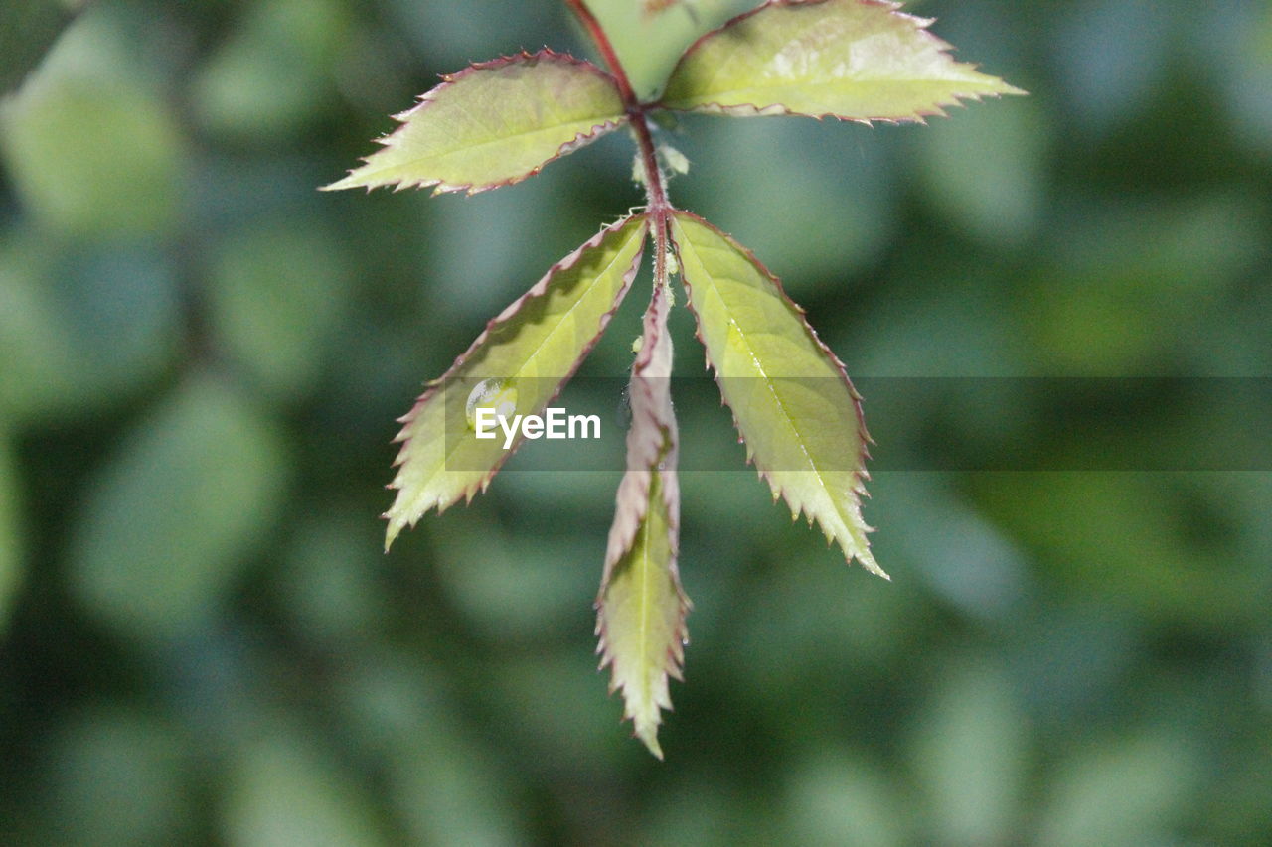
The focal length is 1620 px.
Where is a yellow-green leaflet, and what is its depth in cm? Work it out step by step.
Pixel: (646, 542)
Edge pixels: (639, 737), (658, 286)
Size in the image = √((658 - 639)² + (737 - 286)²) = 451 px
Physical size ≈ 3.3 cm
Depth = focal length × physical size / size in the image = 1620 × 3.3 / 451 = 11.9 cm
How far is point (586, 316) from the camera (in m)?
0.12
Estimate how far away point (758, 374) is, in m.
0.12
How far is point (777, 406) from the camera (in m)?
0.12
